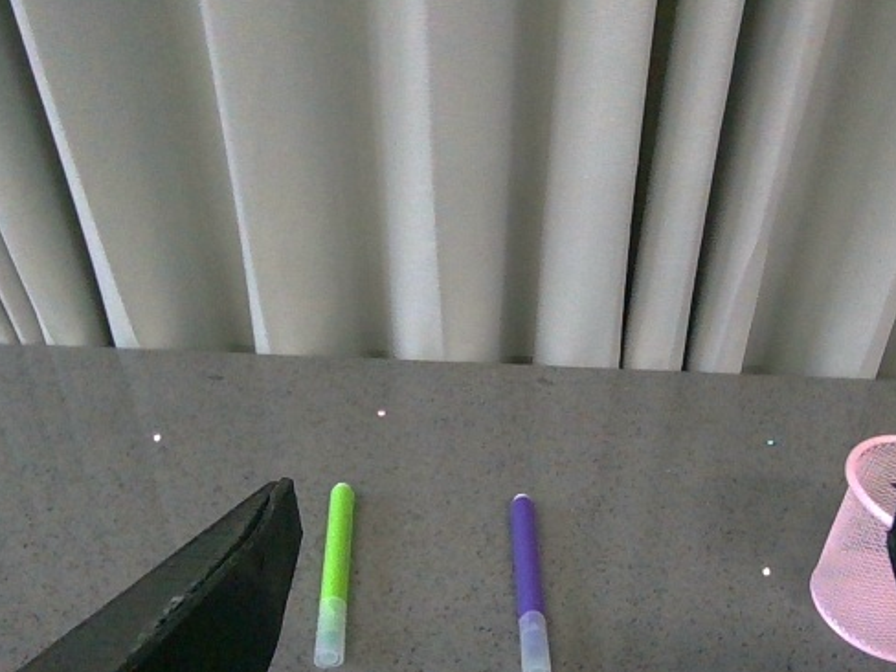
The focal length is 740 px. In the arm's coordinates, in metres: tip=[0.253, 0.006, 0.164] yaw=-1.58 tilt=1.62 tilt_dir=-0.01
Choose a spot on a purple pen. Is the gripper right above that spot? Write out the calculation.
Purple pen: at (531, 608)
Spot straight below the gripper: below the image
Gap right in the image ≈ 0.005 m
Gap up in the image ≈ 0.230 m
Image right, in the arm's axes = (cos(yaw), sin(yaw)) = (cos(-1.58), sin(-1.58)) = (-0.009, -1.000)
Image up, in the arm's axes = (-sin(yaw), cos(yaw)) = (1.000, -0.009)
Move = gap right · image right + gap up · image up = 0.005 · (-0.009, -1.000) + 0.230 · (1.000, -0.009) = (0.230, -0.007) m
Goal = tip + move = (0.253, 0.006) + (0.230, -0.007) = (0.483, -0.001) m
Length of the move = √(0.230² + (-0.007)²) = 0.230 m
Lined up (within 0.02 m)? 0.230 ≥ 0.02, so no
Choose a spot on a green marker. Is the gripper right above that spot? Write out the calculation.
Green marker: at (335, 568)
Spot straight below the gripper: below the image
Gap right in the image ≈ -0.113 m
Gap up in the image ≈ 0.252 m
Image right, in the arm's axes = (cos(yaw), sin(yaw)) = (cos(-1.58), sin(-1.58)) = (-0.009, -1.000)
Image up, in the arm's axes = (-sin(yaw), cos(yaw)) = (1.000, -0.009)
Move = gap right · image right + gap up · image up = -0.113 · (-0.009, -1.000) + 0.252 · (1.000, -0.009) = (0.253, 0.111) m
Goal = tip + move = (0.253, 0.006) + (0.253, 0.111) = (0.506, 0.117) m
Length of the move = √(0.253² + 0.111²) = 0.276 m
Lined up (within 0.02 m)? 0.276 ≥ 0.02, so no
